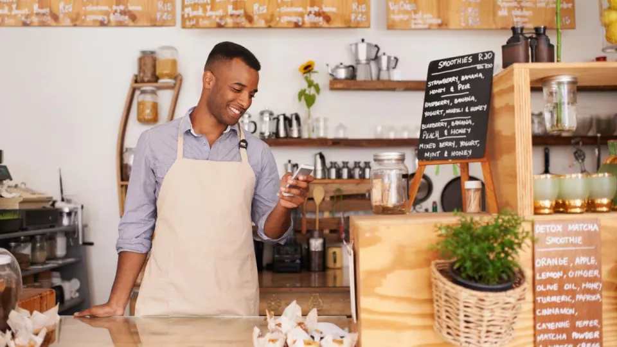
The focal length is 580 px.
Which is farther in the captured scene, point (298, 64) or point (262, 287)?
point (298, 64)

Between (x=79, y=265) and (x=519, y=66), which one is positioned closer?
(x=519, y=66)

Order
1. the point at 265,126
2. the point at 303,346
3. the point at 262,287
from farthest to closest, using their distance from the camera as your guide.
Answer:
the point at 265,126 > the point at 262,287 > the point at 303,346

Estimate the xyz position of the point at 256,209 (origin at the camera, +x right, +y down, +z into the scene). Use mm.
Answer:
(-207, 143, 2307)

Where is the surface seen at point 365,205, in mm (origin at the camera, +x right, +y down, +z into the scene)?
(400, 228, 4059)

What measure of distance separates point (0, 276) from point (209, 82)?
113cm

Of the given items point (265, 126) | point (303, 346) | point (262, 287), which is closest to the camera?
point (303, 346)

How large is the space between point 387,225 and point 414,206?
291cm

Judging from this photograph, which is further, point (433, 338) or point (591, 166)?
point (591, 166)

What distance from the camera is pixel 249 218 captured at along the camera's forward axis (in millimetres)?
2195

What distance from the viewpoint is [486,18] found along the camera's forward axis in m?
4.06

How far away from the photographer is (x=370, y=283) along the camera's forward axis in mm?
1298

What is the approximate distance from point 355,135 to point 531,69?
2.84 m

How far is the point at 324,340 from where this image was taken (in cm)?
124

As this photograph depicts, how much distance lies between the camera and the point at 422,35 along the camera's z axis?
13.8 ft

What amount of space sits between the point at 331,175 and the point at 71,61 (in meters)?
2.07

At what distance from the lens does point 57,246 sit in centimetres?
393

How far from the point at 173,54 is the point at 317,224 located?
1580 mm

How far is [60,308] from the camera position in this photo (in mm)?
3672

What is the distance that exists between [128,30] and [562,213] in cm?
360

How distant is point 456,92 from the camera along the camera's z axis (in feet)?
5.07

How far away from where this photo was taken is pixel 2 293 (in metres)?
1.31

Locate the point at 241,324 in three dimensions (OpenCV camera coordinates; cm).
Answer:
(-19, 43, 164)
